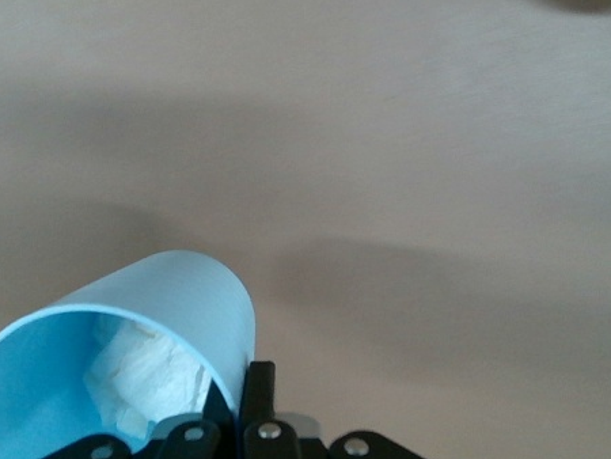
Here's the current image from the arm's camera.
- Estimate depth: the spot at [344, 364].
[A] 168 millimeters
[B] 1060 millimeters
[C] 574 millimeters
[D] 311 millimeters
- D
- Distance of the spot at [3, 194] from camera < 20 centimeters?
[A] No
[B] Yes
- A
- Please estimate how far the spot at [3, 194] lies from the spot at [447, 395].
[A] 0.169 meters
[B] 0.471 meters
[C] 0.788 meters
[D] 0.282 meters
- D
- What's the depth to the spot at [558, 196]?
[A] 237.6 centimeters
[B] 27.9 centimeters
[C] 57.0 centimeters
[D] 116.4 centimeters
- B
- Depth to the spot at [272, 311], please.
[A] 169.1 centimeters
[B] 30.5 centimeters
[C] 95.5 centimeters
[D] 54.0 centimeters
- B
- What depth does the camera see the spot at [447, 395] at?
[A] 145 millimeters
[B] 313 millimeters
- B
